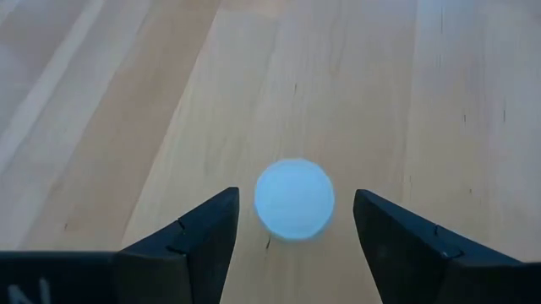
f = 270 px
Compute the displacement from the fingertips to the round white cap in the end-effector frame. Use m.
Answer: Left by 0.003 metres; up by 0.013 metres; back by 0.022 metres.
